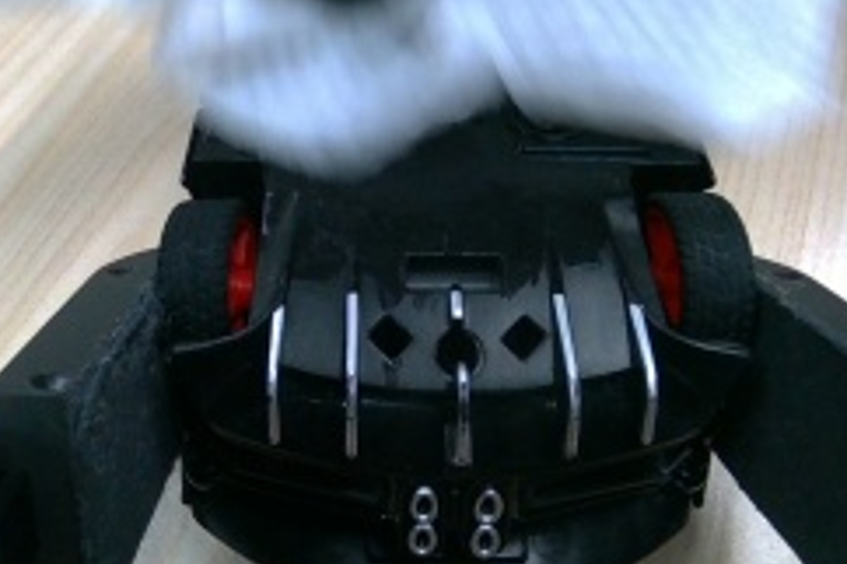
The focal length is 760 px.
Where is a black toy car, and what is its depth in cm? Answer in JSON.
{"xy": [460, 324], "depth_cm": 7.1}
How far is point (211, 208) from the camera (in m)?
0.079
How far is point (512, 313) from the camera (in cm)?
7.1
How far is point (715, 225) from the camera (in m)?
0.077
